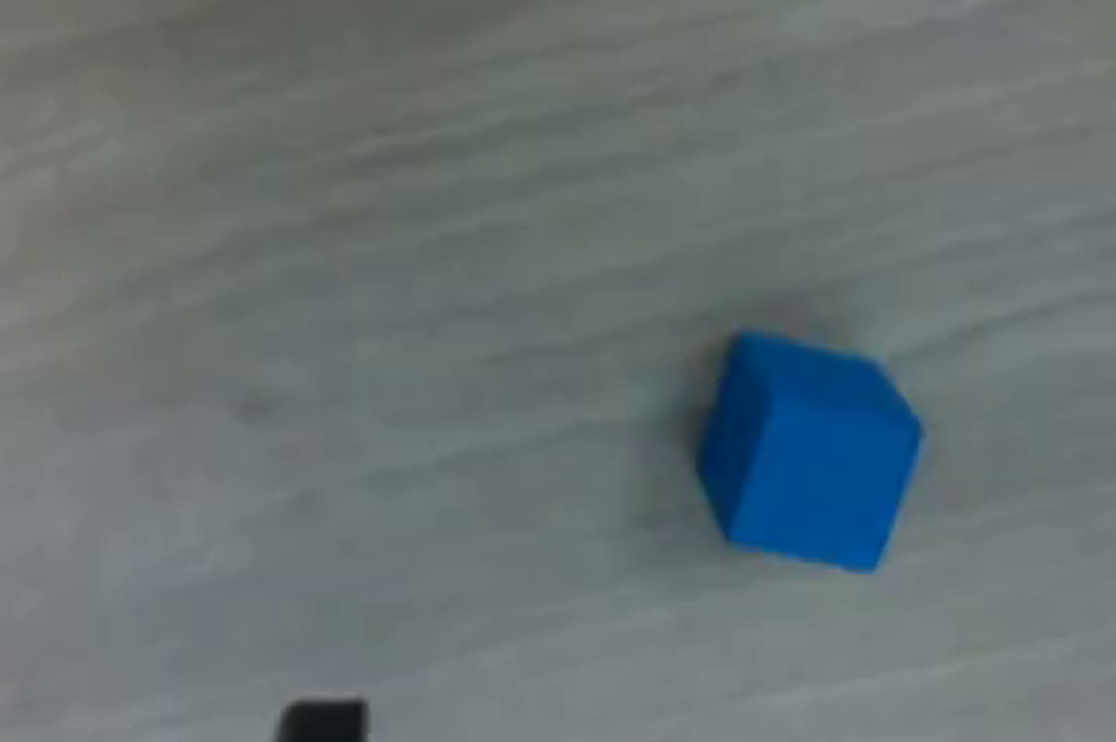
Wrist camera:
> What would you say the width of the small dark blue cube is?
3.3 cm
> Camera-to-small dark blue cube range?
25.7 cm
